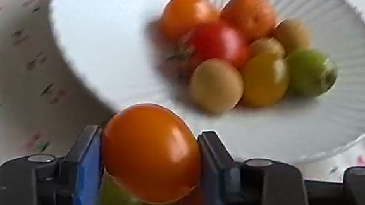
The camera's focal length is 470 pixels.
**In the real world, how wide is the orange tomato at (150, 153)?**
About 3.3 cm across.

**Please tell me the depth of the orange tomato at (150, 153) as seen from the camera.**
It's 13.3 cm away.

